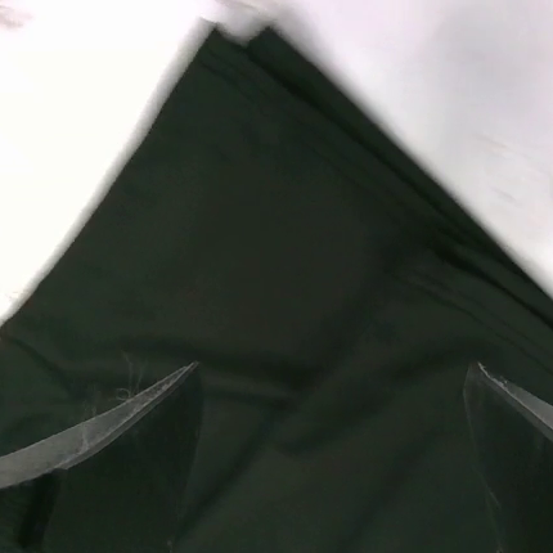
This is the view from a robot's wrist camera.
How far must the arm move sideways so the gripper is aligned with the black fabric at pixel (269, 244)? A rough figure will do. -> 3 cm left
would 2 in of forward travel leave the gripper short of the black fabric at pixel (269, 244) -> yes
